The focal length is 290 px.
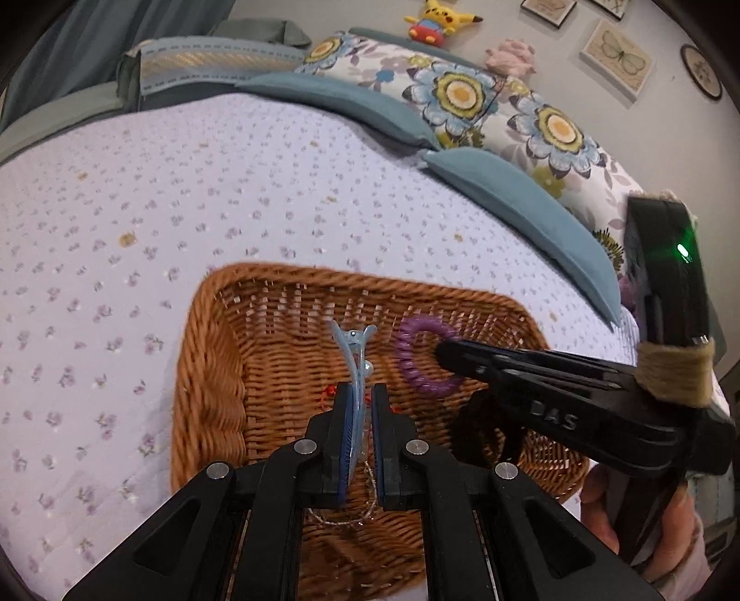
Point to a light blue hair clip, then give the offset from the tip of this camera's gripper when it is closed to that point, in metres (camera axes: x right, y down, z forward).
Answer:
[355,356], offset (-0.004, -0.015, 0.010)

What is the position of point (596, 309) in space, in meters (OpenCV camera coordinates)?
(0.569, -0.017, 0.529)

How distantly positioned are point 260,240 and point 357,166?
0.33 meters

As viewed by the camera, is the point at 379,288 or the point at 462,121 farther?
the point at 462,121

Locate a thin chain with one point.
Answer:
(342, 520)

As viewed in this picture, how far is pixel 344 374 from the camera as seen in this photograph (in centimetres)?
20.4

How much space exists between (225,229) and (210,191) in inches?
3.43

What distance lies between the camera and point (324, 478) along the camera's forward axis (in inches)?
2.82

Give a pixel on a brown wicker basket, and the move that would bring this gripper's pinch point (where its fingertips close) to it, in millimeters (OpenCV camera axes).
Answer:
(217,378), offset (-79, -1, 6)

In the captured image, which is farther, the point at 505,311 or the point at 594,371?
the point at 505,311

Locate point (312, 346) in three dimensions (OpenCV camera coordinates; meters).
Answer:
(-0.038, 0.022, 0.210)

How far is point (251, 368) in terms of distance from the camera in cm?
18.2

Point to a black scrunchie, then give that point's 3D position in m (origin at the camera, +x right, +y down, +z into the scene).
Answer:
[480, 429], at (0.082, 0.079, 0.178)

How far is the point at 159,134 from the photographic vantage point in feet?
1.18

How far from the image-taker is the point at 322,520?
131 millimetres

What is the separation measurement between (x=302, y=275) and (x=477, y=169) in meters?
0.57

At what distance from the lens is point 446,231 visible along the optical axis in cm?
45.6

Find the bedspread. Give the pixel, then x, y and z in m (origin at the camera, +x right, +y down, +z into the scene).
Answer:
[138,222], at (-0.241, -0.100, 0.223)

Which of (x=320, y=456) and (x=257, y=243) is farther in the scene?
(x=257, y=243)

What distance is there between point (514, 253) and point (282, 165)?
464mm

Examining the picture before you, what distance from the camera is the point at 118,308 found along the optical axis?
166mm

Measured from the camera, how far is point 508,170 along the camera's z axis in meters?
0.58
